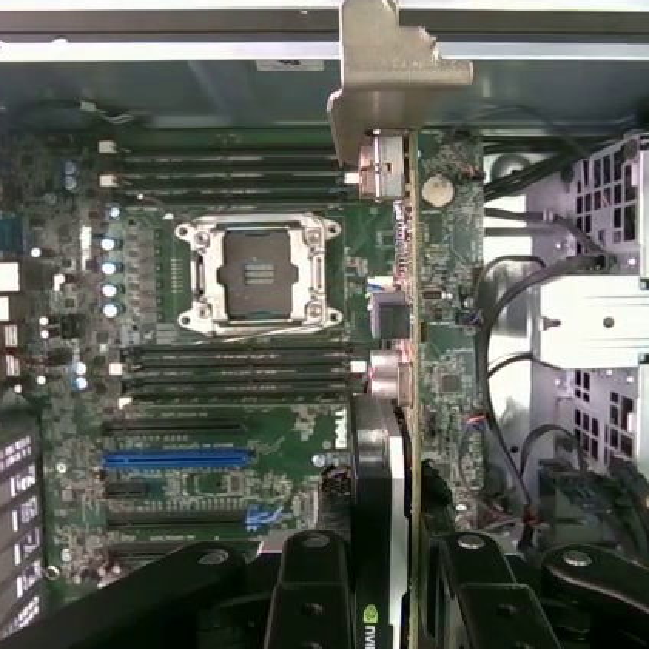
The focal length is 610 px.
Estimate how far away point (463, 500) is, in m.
0.40
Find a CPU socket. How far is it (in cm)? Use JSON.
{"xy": [258, 264], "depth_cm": 38.2}
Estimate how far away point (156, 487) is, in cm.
39.0
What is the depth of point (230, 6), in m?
0.23
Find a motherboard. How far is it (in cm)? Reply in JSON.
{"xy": [190, 341], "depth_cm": 38.4}
